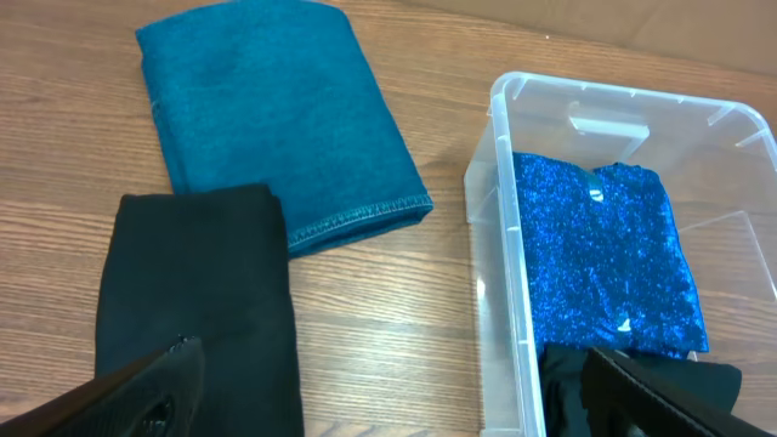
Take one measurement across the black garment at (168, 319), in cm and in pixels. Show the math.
Real size ~ 14.2 cm
Endpoints: (97, 325), (292, 309)
Apparent size = sqrt((292 - 97)**2 + (325 - 309)**2) = 196 px
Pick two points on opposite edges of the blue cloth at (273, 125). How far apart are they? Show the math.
Real size ~ 22.8 cm
Endpoints: (164, 157), (380, 94)
Apparent size = sqrt((380 - 164)**2 + (157 - 94)**2) = 225 px
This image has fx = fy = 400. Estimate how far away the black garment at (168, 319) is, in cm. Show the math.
Depth = focal length * real size / apparent size = 400 * 14.2 / 196 = 29.0 cm
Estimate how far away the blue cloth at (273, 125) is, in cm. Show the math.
Depth = focal length * real size / apparent size = 400 * 22.8 / 225 = 40.5 cm
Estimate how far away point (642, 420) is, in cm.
7.2
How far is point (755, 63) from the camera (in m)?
0.616
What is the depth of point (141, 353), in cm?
28.6
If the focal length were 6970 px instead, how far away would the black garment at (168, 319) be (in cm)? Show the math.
Depth = focal length * real size / apparent size = 6970 * 14.2 / 196 = 505.0 cm
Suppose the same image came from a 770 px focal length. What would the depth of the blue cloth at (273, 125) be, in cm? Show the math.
Depth = focal length * real size / apparent size = 770 * 22.8 / 225 = 78.0 cm
